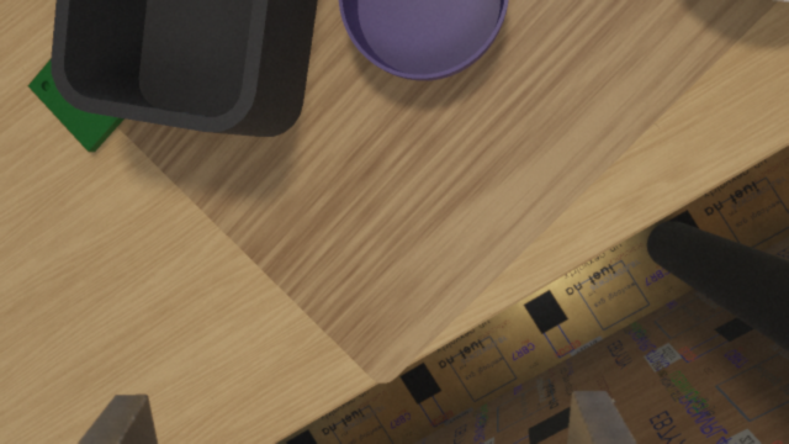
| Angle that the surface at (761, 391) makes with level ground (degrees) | 90° |
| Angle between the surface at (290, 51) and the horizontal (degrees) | 90° |
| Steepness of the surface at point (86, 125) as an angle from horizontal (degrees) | 0° |
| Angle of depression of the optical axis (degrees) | 79° |
